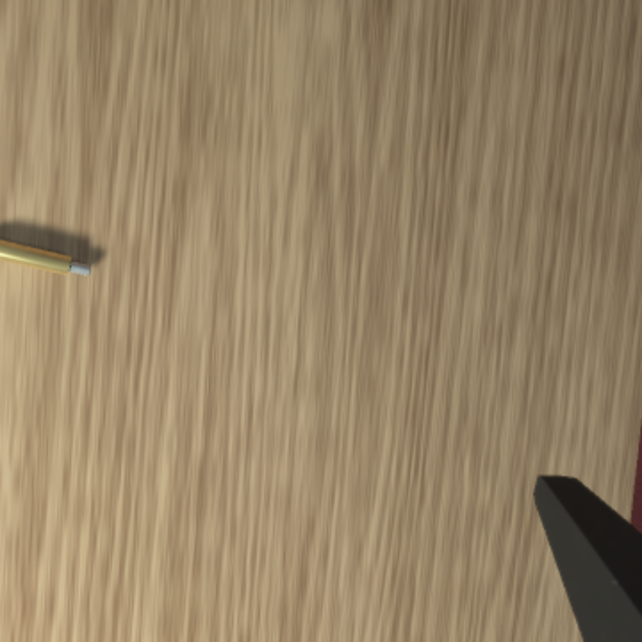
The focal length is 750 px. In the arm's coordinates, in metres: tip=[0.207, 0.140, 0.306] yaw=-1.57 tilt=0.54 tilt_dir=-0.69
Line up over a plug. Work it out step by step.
Plug: at (32, 257)
Spot straight below the gripper: (53, 319)
Offset right in the image ≈ -0.011 m
Offset up in the image ≈ 0.031 m
Image right, in the arm's axes = (cos(yaw), sin(yaw)) = (cos(-1.57), sin(-1.57)) = (0.001, -1.000)
Image up, in the arm's axes = (-sin(yaw), cos(yaw)) = (1.000, 0.001)
Move = offset right × image right + offset up × image up = -0.011 × (0.001, -1.000) + 0.031 × (1.000, 0.001) = (0.031, 0.011) m
Target = tip + move = (0.207, 0.140) + (0.031, 0.011) = (0.238, 0.151) m
Distance to move = √(0.031² + 0.011²) = 0.033 m
Lined up to begin with (within 0.02 m)? 0.033 ≥ 0.02, so no
